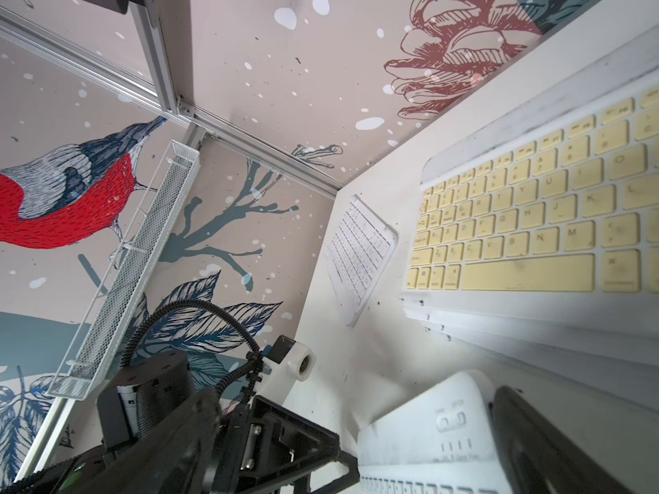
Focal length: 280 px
[request] In this picture, how far from the camera is point (420, 215)?
1. 0.181 metres
2. 0.118 metres
3. 0.424 metres
4. 0.277 metres
[reply] 4
[request] In this picture, how far from the camera is point (253, 218)?
1. 0.720 metres
2. 0.512 metres
[reply] 1
[request] In this picture, how far from the camera is point (220, 346)?
1. 0.421 metres
2. 0.671 metres
[reply] 2
[request] In this picture, how far from the camera is point (146, 418)?
1. 0.138 metres
2. 0.263 metres
[reply] 2
